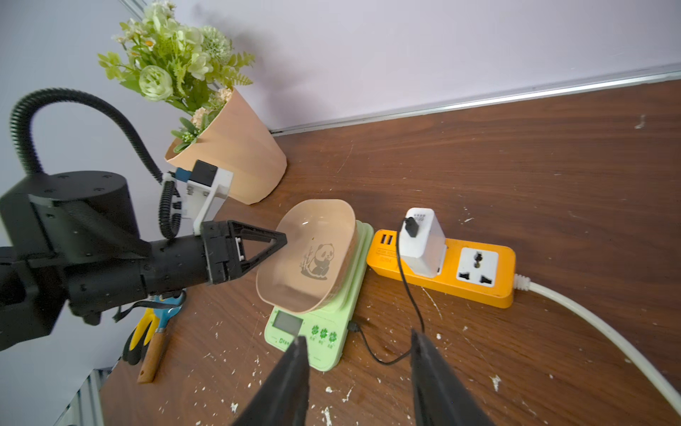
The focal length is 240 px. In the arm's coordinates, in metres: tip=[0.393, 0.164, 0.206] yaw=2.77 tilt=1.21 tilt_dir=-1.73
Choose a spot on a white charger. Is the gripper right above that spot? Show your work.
White charger: at (424, 247)
Spot straight below the gripper: (451, 393)
Gap right in the image ≈ 0.016 m (as if seen from straight overhead; perspective puts the point's pixel left of the landing spot)
Gap up in the image ≈ 0.096 m
Image right, in the arm's axes = (cos(yaw), sin(yaw)) = (cos(2.77), sin(2.77)) = (-0.932, 0.363)
Image up, in the arm's axes = (-sin(yaw), cos(yaw)) = (-0.363, -0.932)
Move = gap right × image right + gap up × image up = 0.016 × (-0.932, 0.363) + 0.096 × (-0.363, -0.932) = (-0.050, -0.084) m
Target = tip + move = (0.393, 0.164) + (-0.050, -0.084) = (0.343, 0.080) m
Distance to move = √((-0.050)² + (-0.084)²) = 0.098 m
Lined up (within 0.02 m)? 0.098 ≥ 0.02, so no
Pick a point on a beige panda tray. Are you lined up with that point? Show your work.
Beige panda tray: at (299, 280)
Spot straight below the gripper: (451, 393)
Gap right in the image ≈ -0.172 m
Gap up in the image ≈ 0.127 m
Image right, in the arm's axes = (cos(yaw), sin(yaw)) = (cos(2.77), sin(2.77)) = (-0.932, 0.363)
Image up, in the arm's axes = (-sin(yaw), cos(yaw)) = (-0.363, -0.932)
Move = gap right × image right + gap up × image up = -0.172 × (-0.932, 0.363) + 0.127 × (-0.363, -0.932) = (0.114, -0.181) m
Target = tip + move = (0.393, 0.164) + (0.114, -0.181) = (0.507, -0.017) m
Distance to move = √(0.114² + (-0.181)²) = 0.214 m
Lined up (within 0.02 m)? 0.214 ≥ 0.02, so no
